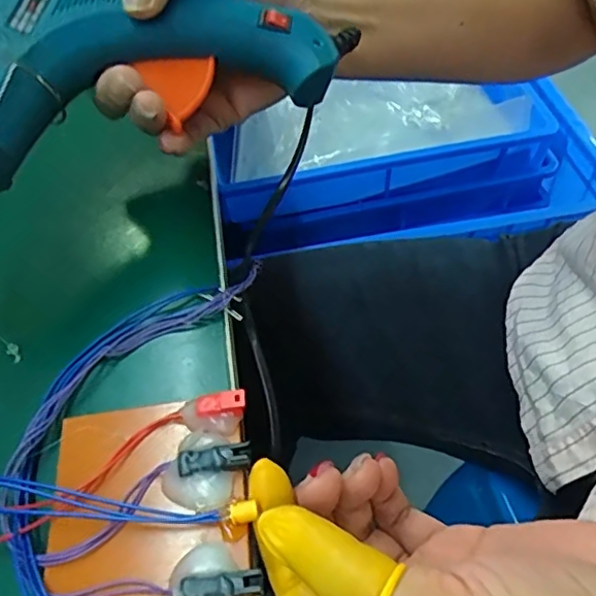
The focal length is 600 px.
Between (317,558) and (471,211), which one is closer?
(317,558)

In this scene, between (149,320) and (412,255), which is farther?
(412,255)

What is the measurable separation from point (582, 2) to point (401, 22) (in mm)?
138

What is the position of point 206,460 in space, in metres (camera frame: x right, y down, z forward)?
(-0.034, 0.060, 0.220)

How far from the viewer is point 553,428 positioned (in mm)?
380

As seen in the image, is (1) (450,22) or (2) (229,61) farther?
(1) (450,22)

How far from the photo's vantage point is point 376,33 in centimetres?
34.5

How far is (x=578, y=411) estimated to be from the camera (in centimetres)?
35.6

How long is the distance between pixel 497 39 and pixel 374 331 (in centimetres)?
23.1

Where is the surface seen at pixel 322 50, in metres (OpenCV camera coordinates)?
(0.012, -0.119, 0.284)

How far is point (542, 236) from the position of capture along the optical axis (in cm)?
49.4

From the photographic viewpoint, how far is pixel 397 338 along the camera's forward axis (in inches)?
19.11

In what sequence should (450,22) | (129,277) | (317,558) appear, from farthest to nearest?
1. (450,22)
2. (129,277)
3. (317,558)

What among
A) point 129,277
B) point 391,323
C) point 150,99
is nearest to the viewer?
point 150,99

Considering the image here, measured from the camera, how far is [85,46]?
26.4cm

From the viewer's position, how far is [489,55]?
1.260 ft

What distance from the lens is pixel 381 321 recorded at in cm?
49.3

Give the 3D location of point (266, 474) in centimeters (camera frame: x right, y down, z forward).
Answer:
(-1.1, 6.5, 21.8)

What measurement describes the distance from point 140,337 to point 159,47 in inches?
5.29

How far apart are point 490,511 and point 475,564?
1.242 ft

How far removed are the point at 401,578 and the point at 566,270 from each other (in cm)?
31.8

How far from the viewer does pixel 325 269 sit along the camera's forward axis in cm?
54.0
